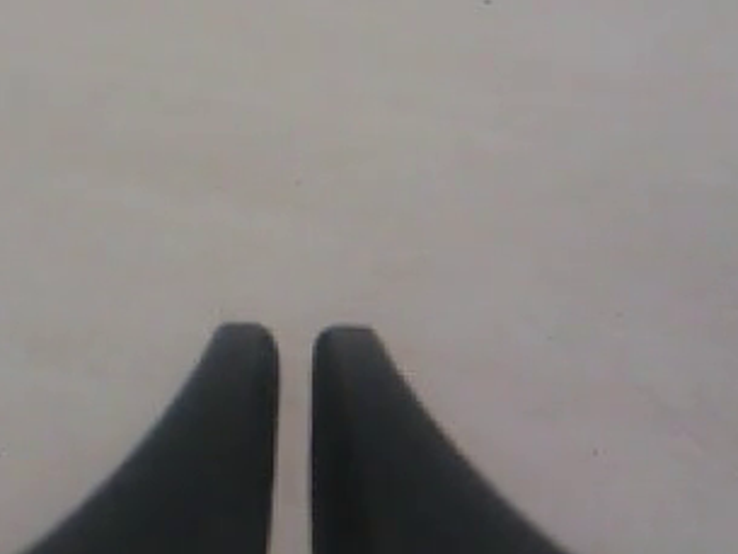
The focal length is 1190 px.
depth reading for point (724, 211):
0.441 m
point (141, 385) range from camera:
0.341 m
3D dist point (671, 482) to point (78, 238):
0.193 m
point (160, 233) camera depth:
0.389 m
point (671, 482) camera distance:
0.343 m
